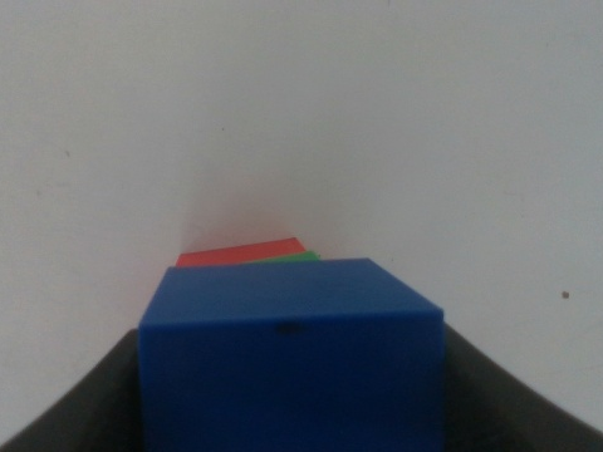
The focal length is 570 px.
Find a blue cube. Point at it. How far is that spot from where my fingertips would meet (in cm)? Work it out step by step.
Where the fingertips would meet: pixel (292, 374), depth ≈ 11.9 cm
Blue cube: pixel (292, 349), depth ≈ 10.9 cm
Ahead = object depth − fingertip depth = 10.9 − 11.9 = -1.0 cm
Right of the fingertips ≈ 0.0 cm
Down from the fingertips ≈ -0.7 cm
Distance = √(ahead² + right² + down²) = √((-1.0)² + 0.0² + (-0.7)²) = 1.2 cm
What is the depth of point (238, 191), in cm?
24.2
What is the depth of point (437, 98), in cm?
25.4
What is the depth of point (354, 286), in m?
0.139
